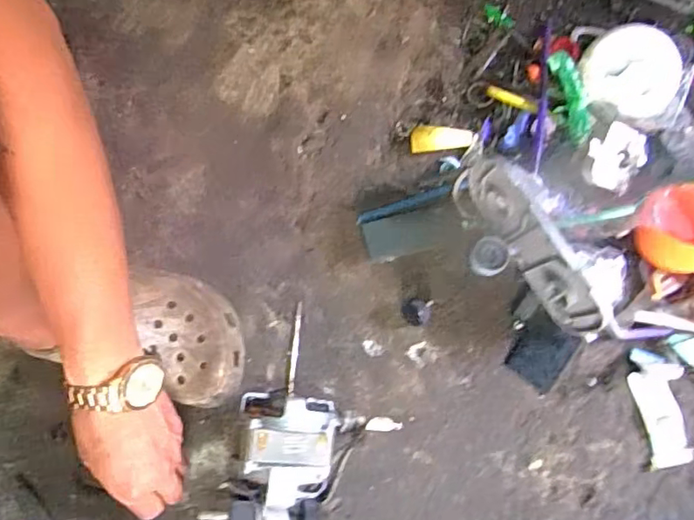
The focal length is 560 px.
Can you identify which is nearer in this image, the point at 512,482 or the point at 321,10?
the point at 512,482

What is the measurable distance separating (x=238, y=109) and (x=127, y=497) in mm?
395

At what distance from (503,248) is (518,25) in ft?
0.834

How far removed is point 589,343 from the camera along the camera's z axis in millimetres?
542

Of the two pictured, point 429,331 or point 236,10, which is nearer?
point 429,331

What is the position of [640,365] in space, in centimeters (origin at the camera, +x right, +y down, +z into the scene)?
(27.4, 9.8, 52.4)

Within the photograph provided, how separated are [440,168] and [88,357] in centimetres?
37.2

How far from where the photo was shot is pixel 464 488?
1.720 ft

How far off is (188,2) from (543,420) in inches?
22.99

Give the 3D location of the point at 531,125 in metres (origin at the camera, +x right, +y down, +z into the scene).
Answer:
(0.187, -0.137, 0.569)

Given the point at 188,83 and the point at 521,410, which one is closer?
the point at 521,410

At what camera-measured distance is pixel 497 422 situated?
0.537 m

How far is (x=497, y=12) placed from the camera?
623mm

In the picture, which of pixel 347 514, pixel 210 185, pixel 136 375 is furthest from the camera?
pixel 210 185

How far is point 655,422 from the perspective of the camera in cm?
52.0

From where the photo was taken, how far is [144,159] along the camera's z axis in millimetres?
603

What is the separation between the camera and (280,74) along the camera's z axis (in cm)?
61.9

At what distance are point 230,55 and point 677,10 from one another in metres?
0.488

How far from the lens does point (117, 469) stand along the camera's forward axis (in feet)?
1.427

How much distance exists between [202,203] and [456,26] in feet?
1.123

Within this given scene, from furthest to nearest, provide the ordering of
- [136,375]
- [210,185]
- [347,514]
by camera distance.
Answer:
[210,185] → [347,514] → [136,375]

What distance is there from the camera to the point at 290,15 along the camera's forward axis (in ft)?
2.089

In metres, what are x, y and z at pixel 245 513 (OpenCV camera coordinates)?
(-0.081, 0.203, 0.449)
